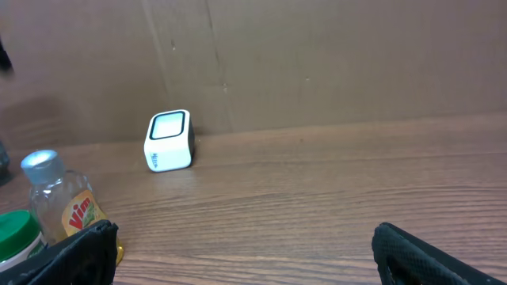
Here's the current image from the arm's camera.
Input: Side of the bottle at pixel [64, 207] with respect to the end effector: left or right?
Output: left
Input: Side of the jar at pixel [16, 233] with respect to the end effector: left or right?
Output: left
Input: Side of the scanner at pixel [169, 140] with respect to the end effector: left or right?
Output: left
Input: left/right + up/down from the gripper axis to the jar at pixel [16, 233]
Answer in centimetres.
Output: 26 left, then 14 down
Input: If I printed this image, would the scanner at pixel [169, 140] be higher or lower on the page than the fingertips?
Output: Higher.
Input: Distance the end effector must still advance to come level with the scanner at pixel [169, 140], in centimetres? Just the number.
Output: 39
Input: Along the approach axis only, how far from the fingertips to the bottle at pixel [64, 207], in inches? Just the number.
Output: 6
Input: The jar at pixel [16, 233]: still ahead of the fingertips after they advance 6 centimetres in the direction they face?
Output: Yes.
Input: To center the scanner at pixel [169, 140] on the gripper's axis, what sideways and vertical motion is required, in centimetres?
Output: 17 left, then 14 down
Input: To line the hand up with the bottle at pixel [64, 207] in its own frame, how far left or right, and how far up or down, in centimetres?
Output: 20 left, then 10 down
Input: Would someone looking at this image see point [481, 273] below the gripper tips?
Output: Yes.
